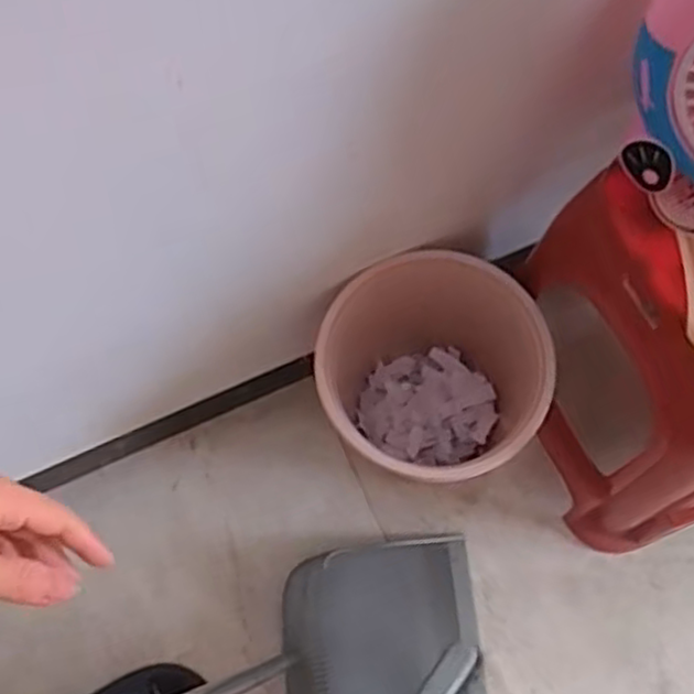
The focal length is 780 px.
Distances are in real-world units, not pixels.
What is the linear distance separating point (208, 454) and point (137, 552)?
157 millimetres

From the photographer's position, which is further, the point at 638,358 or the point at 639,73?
the point at 638,358

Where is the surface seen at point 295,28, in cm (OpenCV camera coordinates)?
(-3.4, -21.1, 51.2)

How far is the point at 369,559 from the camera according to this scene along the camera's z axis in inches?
40.56

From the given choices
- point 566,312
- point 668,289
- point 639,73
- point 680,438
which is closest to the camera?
point 639,73

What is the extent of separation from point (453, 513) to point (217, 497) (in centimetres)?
31.7

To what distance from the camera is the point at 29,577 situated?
1.199 feet

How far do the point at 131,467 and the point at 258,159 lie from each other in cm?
59.1

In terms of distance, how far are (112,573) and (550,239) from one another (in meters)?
0.698

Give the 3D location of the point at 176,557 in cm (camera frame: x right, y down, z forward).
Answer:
(-22.6, 28.0, 103.4)

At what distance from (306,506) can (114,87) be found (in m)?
0.667

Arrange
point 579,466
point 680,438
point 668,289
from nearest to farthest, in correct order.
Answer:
point 668,289, point 680,438, point 579,466

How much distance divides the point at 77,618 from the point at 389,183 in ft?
2.281

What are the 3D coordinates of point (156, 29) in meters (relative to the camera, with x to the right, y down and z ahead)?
(-0.115, -0.192, 0.468)

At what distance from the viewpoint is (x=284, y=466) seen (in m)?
1.064

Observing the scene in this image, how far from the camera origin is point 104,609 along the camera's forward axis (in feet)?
3.329

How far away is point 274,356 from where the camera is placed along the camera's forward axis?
96.6 cm

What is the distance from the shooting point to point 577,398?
112.1 centimetres

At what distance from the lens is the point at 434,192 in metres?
0.773

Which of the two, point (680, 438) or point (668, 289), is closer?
point (668, 289)

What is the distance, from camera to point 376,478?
1.023 metres

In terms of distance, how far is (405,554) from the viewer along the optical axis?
40.16 inches

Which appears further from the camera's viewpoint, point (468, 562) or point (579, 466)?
point (468, 562)
